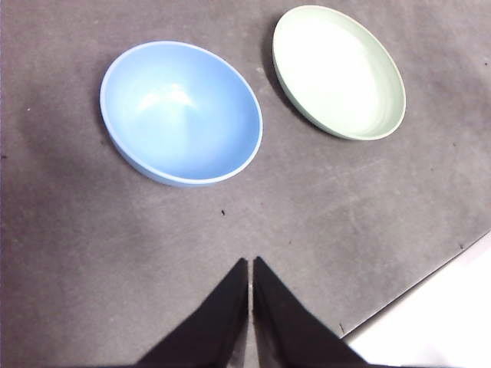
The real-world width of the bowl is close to 139 millimetres.
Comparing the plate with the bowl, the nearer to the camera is the bowl.
